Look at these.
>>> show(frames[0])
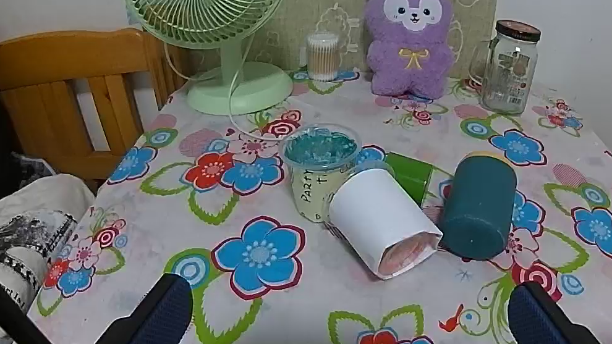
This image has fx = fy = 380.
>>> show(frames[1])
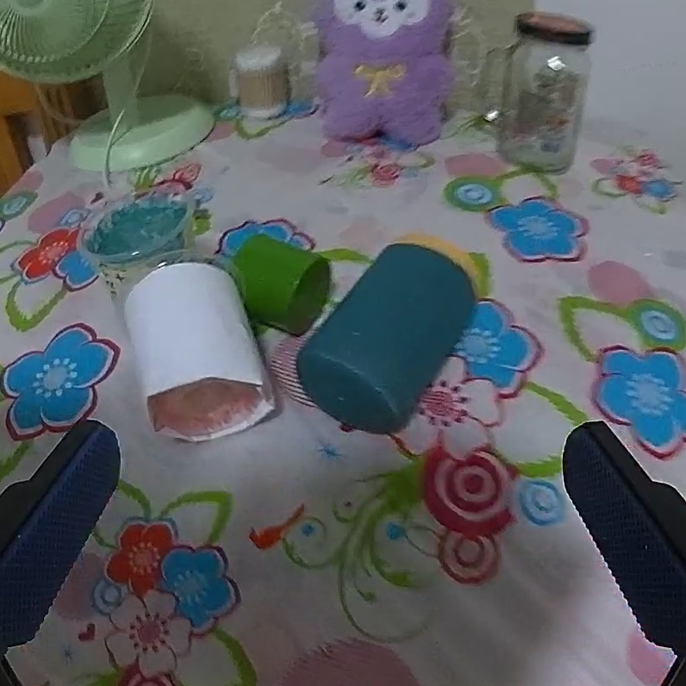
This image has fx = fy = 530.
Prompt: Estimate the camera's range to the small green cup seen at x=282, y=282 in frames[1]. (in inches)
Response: 11.7 inches.

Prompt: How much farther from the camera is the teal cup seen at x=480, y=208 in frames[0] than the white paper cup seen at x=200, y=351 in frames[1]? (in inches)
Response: 3.2 inches.

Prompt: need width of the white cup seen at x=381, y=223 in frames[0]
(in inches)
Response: 2.5 inches.

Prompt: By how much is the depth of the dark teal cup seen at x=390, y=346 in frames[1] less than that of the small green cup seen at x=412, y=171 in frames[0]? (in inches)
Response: 4.3 inches.

